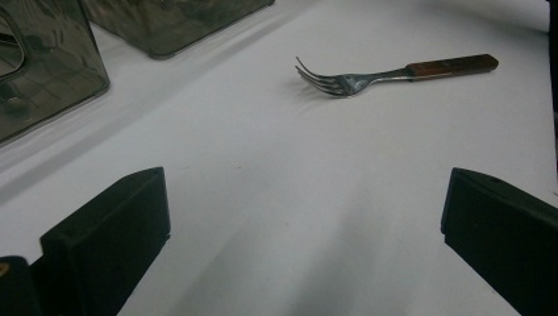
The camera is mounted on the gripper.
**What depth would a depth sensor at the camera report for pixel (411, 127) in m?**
0.195

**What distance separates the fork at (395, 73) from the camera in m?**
0.223

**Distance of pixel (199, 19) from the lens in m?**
0.205

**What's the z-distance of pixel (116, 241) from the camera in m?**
0.064

